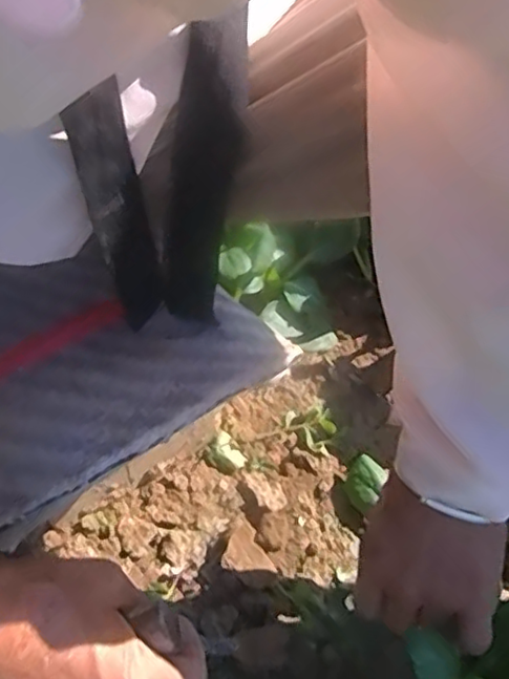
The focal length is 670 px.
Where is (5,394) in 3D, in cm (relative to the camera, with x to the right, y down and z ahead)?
(-14.2, 3.1, 37.5)

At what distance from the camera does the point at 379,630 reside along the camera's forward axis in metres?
0.483

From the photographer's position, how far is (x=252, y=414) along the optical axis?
581mm

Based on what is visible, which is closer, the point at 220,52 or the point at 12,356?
the point at 220,52

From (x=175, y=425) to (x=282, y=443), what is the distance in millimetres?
221

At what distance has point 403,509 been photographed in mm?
401

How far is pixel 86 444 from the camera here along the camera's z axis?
356 millimetres

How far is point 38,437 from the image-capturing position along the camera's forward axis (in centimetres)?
35.5

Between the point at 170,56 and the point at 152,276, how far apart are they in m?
0.122

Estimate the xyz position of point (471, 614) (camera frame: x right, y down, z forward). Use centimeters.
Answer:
(12.2, 15.5, 39.5)

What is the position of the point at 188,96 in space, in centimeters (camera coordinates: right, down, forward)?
(-2.9, -10.8, 28.9)

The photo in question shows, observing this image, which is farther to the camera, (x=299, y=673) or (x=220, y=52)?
(x=299, y=673)

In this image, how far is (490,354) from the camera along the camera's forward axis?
0.888 feet

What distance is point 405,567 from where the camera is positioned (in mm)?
401

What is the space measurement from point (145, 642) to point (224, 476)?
0.241 metres

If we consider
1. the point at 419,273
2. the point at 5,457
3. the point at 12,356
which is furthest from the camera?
the point at 12,356

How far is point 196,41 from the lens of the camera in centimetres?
27.4

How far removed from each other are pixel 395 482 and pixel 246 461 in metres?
0.179

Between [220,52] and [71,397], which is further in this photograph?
[71,397]

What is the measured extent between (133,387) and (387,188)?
0.608 ft

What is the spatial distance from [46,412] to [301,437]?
0.261m

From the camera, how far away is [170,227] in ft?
1.109

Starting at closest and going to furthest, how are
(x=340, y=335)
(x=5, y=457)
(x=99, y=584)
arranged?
(x=99, y=584), (x=5, y=457), (x=340, y=335)
